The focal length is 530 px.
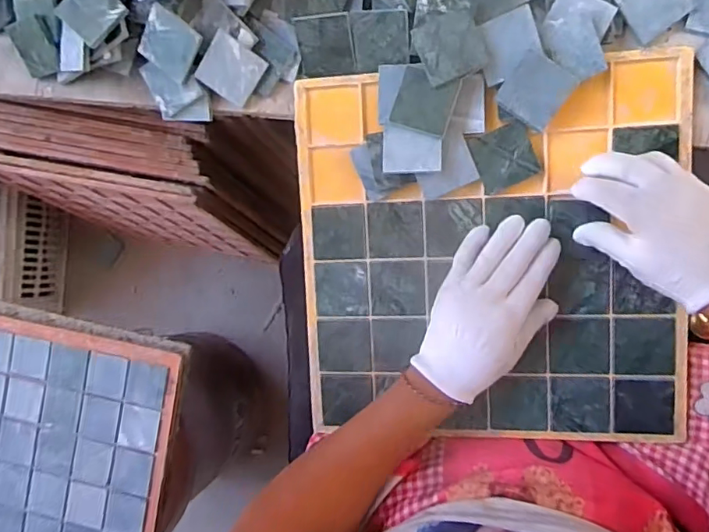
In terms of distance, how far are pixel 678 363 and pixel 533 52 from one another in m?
0.283

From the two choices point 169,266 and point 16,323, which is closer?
point 16,323

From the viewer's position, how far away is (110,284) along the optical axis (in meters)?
1.079

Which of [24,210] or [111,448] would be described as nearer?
[111,448]

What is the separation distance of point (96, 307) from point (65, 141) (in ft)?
1.385

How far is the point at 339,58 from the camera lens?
1.580 feet

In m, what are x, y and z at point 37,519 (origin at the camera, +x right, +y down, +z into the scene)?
(-0.368, 0.296, 0.650)

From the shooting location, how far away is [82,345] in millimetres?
663

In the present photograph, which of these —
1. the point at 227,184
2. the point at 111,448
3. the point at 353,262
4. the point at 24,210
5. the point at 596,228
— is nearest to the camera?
the point at 596,228

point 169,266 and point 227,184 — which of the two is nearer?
point 227,184

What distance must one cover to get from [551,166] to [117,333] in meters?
0.539

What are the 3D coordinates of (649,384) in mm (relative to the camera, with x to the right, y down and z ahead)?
(250, 100, 430)

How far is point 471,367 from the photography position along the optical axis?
406 mm

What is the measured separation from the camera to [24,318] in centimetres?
69.2

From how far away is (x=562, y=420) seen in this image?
0.448 m

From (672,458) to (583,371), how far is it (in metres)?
0.100

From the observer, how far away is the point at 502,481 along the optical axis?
414mm

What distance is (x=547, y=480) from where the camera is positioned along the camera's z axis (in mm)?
411

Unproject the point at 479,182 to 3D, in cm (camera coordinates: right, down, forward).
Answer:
(10.8, -7.2, 44.8)

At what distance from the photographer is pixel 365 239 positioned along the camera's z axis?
0.486 m

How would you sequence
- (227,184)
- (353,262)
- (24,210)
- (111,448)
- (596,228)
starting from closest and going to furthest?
(596,228) < (353,262) < (111,448) < (227,184) < (24,210)

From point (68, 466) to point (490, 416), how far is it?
1.644ft

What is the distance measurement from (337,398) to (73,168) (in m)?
0.504
